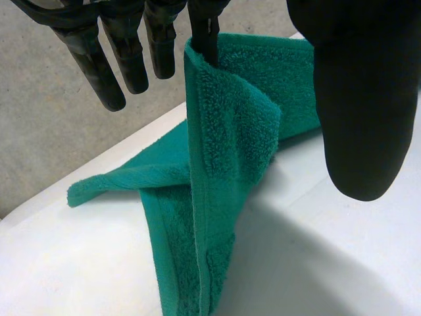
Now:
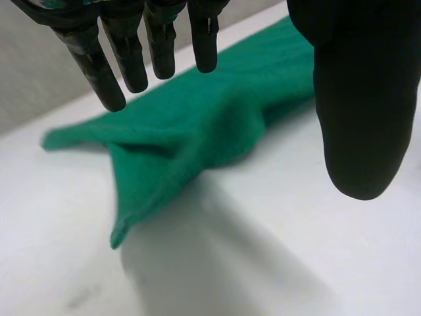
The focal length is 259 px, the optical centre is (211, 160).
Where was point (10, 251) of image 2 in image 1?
out of view
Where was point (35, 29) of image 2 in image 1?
[81, 80]
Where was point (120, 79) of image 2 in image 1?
[160, 116]
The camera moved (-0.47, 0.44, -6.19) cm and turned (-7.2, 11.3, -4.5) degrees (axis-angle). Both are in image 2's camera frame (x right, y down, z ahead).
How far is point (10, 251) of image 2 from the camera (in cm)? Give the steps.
Match in image 1: out of view, so can't triangulate
Estimated depth ≈ 26.6 cm
